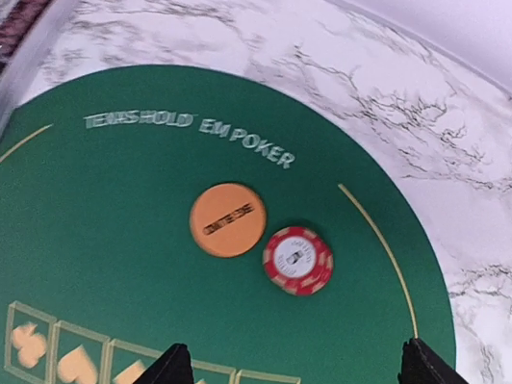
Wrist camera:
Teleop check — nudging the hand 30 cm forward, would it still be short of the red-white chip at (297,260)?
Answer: No
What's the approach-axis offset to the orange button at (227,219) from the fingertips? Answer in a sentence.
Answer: The axial distance from the jaws to the orange button at (227,219) is 12.9 cm.
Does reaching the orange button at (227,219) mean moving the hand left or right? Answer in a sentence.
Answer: For alignment with the orange button at (227,219), the direction of travel is left.
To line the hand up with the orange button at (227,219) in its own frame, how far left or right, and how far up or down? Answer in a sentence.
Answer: The in-plane displacement from the gripper axis to the orange button at (227,219) amounts to 4.5 cm to the left and 2.4 cm down.
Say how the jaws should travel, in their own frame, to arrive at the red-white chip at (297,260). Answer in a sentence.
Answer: In the end effector's own frame, reaching the red-white chip at (297,260) takes a move of 0.2 cm to the right, 4.5 cm down and 11.2 cm forward.
